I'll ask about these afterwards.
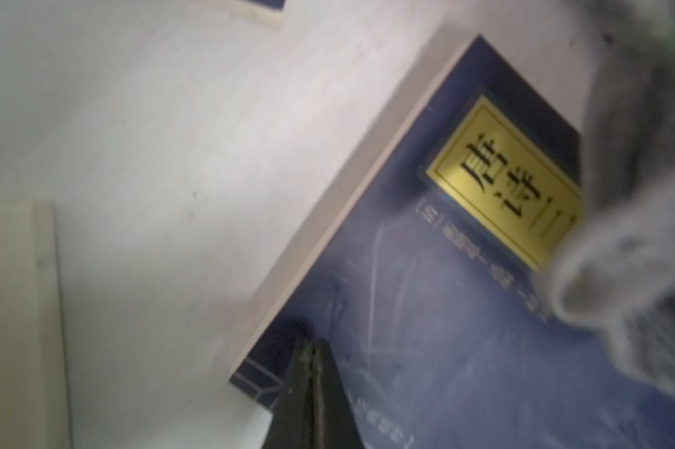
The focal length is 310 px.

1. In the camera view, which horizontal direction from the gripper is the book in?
right
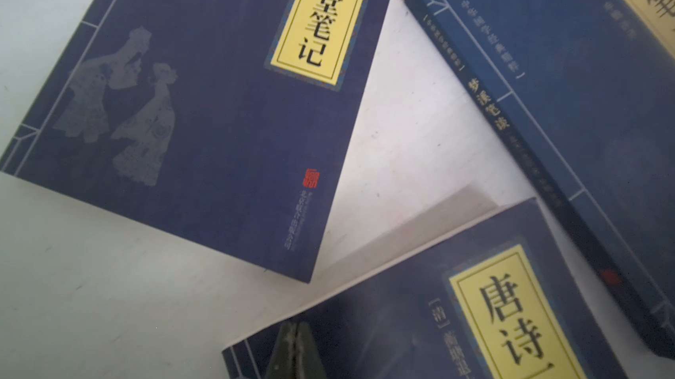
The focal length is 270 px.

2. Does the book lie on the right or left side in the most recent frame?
left
